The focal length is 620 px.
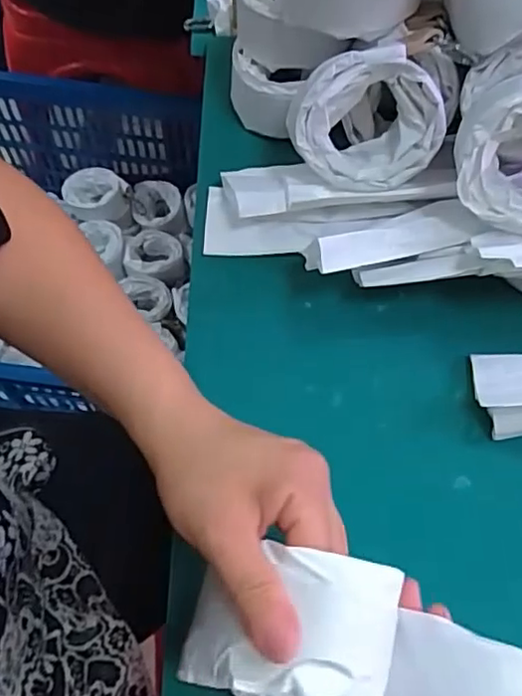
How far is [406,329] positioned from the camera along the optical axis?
0.43 m

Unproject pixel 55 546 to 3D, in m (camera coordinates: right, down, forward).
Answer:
(-0.139, 0.131, 0.443)

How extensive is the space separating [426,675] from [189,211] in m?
0.89

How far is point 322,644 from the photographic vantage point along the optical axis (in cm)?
24.9

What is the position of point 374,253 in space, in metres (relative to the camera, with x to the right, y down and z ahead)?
(0.072, -0.061, 0.386)

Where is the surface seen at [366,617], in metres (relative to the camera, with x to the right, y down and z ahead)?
(0.042, 0.104, 0.256)

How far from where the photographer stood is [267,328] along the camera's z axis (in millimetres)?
424

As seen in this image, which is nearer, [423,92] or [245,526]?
[245,526]

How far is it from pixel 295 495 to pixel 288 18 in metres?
0.31

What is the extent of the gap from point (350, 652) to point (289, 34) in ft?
1.22

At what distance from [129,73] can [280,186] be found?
0.68 m

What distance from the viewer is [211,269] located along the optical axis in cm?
44.0

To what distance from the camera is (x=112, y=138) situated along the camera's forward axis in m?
1.03

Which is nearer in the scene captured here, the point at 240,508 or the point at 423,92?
the point at 240,508

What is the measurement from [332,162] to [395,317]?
0.12 meters

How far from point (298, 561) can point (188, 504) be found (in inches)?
2.14

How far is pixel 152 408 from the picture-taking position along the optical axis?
1.018ft

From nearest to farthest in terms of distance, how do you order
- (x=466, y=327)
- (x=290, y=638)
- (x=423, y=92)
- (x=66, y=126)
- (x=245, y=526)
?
(x=290, y=638), (x=245, y=526), (x=423, y=92), (x=466, y=327), (x=66, y=126)

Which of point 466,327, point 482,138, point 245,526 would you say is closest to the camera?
point 245,526

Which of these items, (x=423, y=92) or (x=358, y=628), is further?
(x=423, y=92)

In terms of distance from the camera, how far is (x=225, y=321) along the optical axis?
42.3 cm

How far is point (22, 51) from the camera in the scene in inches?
38.88

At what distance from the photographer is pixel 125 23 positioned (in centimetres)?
87.5
